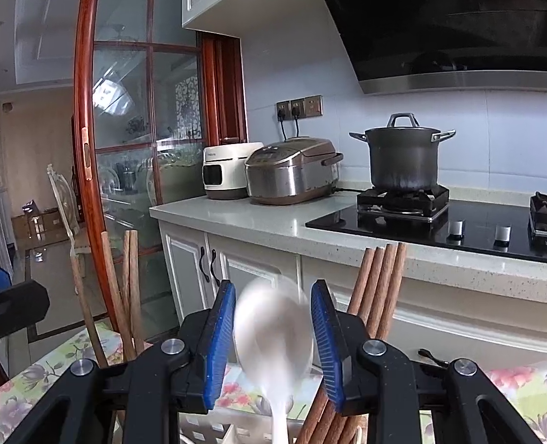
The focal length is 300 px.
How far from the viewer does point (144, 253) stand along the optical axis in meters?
1.378

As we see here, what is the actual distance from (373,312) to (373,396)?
0.071 metres

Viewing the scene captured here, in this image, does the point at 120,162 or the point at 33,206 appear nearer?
the point at 120,162

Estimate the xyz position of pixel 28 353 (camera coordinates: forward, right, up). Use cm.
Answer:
(128.7, -151.0, -82.8)

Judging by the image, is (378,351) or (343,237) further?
(343,237)

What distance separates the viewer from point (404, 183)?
2.258 ft

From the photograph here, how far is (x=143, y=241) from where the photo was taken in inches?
54.02

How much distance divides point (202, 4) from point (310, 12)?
1.557 feet

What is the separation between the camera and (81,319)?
1792 mm

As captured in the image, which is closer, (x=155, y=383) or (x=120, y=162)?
(x=155, y=383)

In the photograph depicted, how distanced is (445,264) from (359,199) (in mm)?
370

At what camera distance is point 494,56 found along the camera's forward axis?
590 millimetres

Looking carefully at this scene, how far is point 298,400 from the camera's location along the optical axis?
1.038 ft

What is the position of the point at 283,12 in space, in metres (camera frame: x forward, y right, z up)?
(1.113, 0.044, 0.928)

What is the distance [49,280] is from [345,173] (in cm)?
302.8

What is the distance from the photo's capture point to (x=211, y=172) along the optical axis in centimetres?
119.6

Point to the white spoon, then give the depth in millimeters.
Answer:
[273,343], 120 millimeters

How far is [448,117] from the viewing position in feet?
2.809
